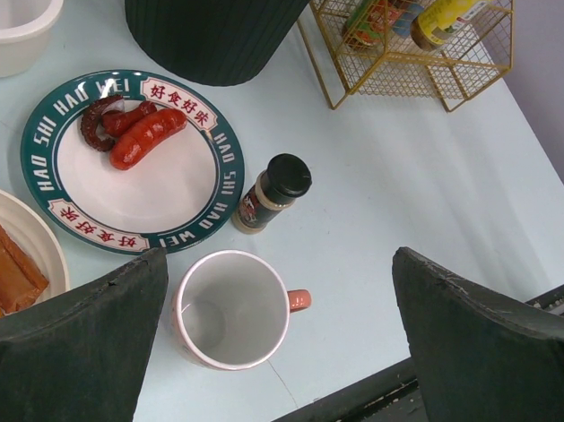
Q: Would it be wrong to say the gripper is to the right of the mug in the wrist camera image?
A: no
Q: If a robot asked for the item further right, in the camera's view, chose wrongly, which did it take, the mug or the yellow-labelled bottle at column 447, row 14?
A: the mug
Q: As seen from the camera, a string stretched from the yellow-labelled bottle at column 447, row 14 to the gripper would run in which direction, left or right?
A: left
